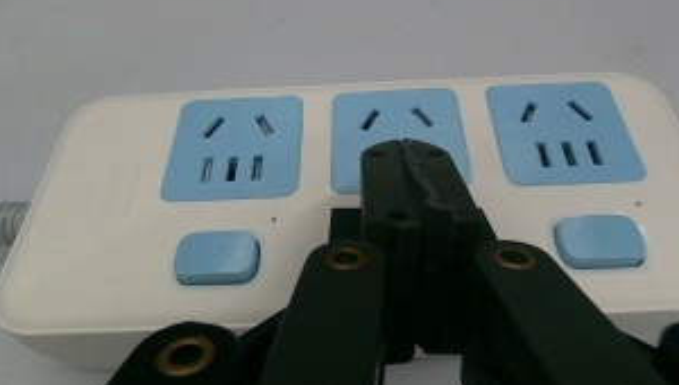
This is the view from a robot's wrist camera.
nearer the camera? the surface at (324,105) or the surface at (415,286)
the surface at (415,286)
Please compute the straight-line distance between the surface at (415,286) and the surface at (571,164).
~64 millimeters
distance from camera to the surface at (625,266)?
~102 millimeters
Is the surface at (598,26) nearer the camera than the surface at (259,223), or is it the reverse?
the surface at (259,223)
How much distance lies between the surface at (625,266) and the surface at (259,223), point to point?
~82 millimeters
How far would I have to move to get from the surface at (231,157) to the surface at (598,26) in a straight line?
~157 millimeters
